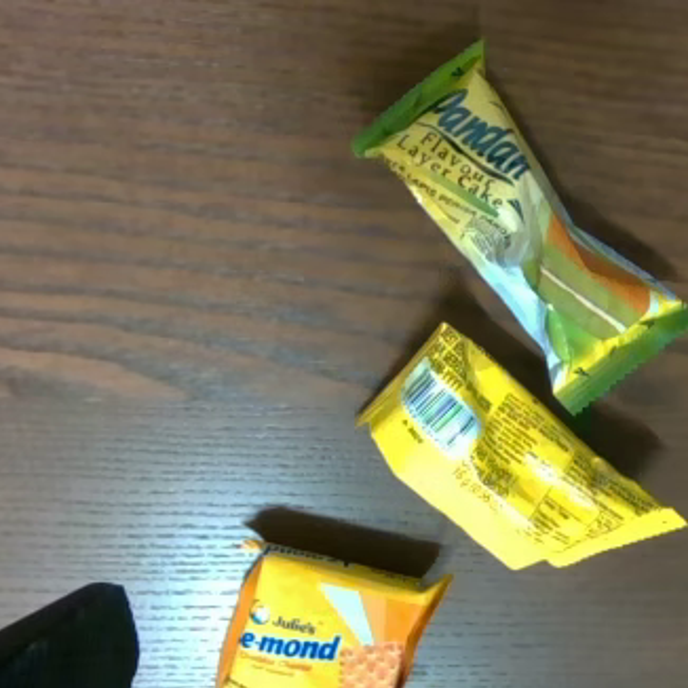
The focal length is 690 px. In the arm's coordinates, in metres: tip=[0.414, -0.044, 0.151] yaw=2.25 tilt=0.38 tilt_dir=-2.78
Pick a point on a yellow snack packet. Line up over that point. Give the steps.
Yellow snack packet: at (473, 442)
Spot straight below the gripper: (390, 440)
Offset right in the picture ≈ 0.027 m
Offset up in the picture ≈ 0.001 m
Picture right, in the arm's axes = (cos(yaw), sin(yaw)) = (cos(2.25), sin(2.25)) = (-0.628, 0.778)
Picture up, in the arm's axes = (-sin(yaw), cos(yaw)) = (-0.778, -0.628)
Move = offset right × picture right + offset up × picture up = 0.027 × (-0.628, 0.778) + 0.001 × (-0.778, -0.628) = (-0.018, 0.020) m
New position = tip + move = (0.414, -0.044) + (-0.018, 0.020) = (0.396, -0.024) m
Distance to move = √((-0.018)² + 0.020²) = 0.027 m
Lined up before moving (within 0.02 m)? 0.027 ≥ 0.02, so no
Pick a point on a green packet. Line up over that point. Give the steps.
Green packet: at (596, 309)
Spot straight below the gripper: (390, 440)
Offset right in the picture ≈ 0.066 m
Offset up in the picture ≈ 0.045 m
Picture right, in the arm's axes = (cos(yaw), sin(yaw)) = (cos(2.25), sin(2.25)) = (-0.628, 0.778)
Picture up, in the arm's axes = (-sin(yaw), cos(yaw)) = (-0.778, -0.628)
Move = offset right × picture right + offset up × picture up = 0.066 × (-0.628, 0.778) + 0.045 × (-0.778, -0.628) = (-0.076, 0.023) m
New position = tip + move = (0.414, -0.044) + (-0.076, 0.023) = (0.338, -0.021) m
Distance to move = √((-0.076)² + 0.023²) = 0.079 m
Lined up before moving (within 0.02 m)? 0.079 ≥ 0.02, so no
